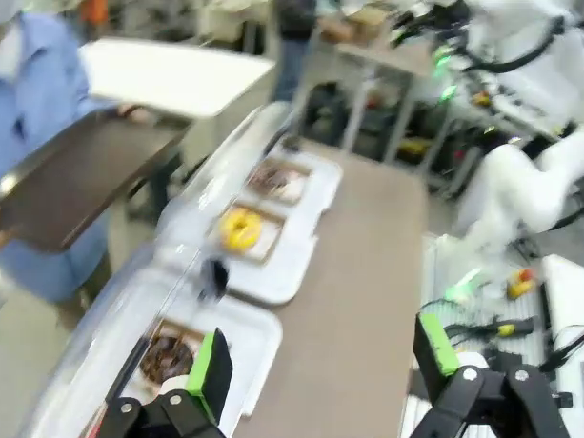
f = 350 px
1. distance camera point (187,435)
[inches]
Point (187,435) sits about 3.4 in away.
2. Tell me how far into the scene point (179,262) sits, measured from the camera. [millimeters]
I'd say 452 mm.
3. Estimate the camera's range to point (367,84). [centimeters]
Approximately 208.1 cm.
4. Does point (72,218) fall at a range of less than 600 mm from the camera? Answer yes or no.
yes
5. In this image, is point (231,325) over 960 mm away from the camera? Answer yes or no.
no
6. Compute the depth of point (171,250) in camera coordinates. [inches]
Maybe 18.4 in.
